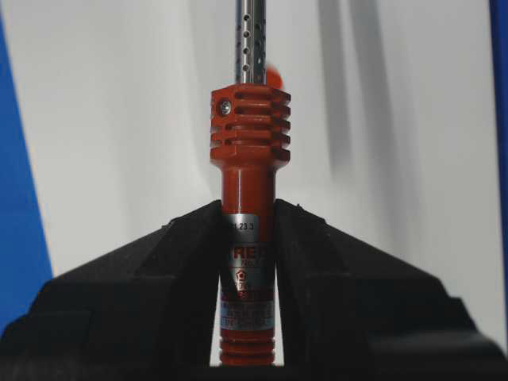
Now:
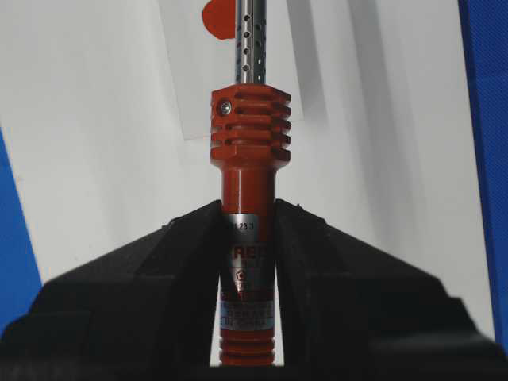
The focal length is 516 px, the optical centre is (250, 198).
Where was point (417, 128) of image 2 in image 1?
[444, 190]
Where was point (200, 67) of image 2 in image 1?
hidden
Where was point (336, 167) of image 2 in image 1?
[362, 225]
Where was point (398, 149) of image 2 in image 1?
[425, 210]
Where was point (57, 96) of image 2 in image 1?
[89, 143]
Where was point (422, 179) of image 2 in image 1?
[447, 241]
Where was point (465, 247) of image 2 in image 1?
[487, 310]
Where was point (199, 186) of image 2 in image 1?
hidden
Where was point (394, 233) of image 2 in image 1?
hidden
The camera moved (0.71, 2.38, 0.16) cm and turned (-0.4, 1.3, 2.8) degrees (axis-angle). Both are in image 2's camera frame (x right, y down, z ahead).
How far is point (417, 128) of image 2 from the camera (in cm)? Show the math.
In image 1: (444, 190)
Lens distortion: small
With the camera's turn undone = (444, 190) rotated by (0.4, -1.3, -2.8) degrees = (430, 177)
Shift in y = 177 − 128 = 49 px
Pixels from centre = 177 − 198 = -21 px
Depth = (focal length × move down − pixels from centre × move ahead) / shift = (516 × 2.38 − (-21) × 0.16) / 49 = (1228.08 − (-3.36)) / 49 = 1231.44 / 49 = 25.1 cm
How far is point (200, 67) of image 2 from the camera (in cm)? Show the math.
In image 1: hidden, so can't triangulate
Depth ≈ 22.2 cm
